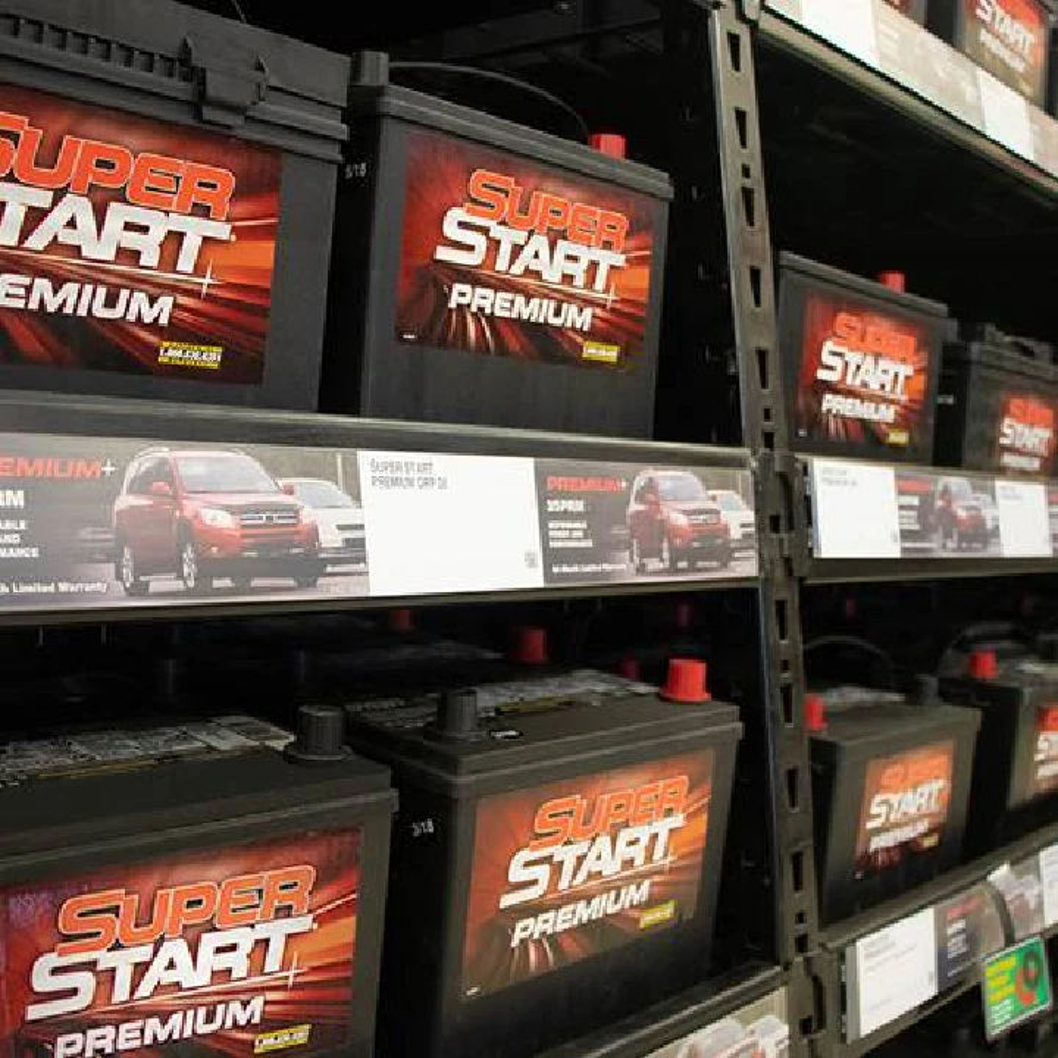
Operator: What's the biggest dimension of the black plastic battery lid at (x=504, y=137) in mm?
Robot: 206
Operator: What's the depth to the car battery at (x=547, y=861) in mm?
Robot: 1138
Operator: Could you tell me the width of the car battery at (x=547, y=861) in mm?
Robot: 275
Operator: Do you know how wide the shelf label card at (x=450, y=523) is in mm?
Robot: 102
